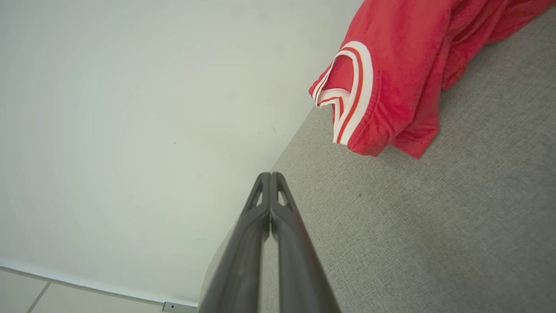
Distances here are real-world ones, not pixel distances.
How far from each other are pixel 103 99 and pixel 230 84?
348mm

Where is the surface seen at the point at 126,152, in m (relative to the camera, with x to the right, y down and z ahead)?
(-0.465, -0.012, 0.650)

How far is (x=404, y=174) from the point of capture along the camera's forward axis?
0.187 meters

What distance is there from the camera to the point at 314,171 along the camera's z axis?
32.3 centimetres

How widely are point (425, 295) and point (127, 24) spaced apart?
68.8 cm

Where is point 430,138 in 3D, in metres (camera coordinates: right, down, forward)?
(0.122, -0.014, 0.168)

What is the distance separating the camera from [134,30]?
48.7cm

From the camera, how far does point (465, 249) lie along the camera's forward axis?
0.130m

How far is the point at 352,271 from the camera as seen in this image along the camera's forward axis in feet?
0.637

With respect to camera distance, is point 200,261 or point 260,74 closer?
point 260,74

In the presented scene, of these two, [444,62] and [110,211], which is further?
[110,211]

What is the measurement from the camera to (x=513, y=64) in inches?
5.67

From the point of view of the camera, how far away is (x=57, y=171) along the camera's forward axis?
665mm

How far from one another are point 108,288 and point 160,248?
440 mm

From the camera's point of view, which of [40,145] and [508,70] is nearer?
[508,70]

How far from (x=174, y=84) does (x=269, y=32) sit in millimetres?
275

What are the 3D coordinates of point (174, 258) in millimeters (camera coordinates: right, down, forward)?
(-446, 443, 918)

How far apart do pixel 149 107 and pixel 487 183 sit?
0.682 metres

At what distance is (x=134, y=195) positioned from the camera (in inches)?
29.10

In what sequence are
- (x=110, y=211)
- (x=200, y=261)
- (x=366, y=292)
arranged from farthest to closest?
(x=200, y=261) > (x=110, y=211) > (x=366, y=292)

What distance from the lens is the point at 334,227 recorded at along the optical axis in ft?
0.774

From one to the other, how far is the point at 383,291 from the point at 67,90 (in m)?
0.787

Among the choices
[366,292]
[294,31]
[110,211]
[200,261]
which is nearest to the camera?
[366,292]
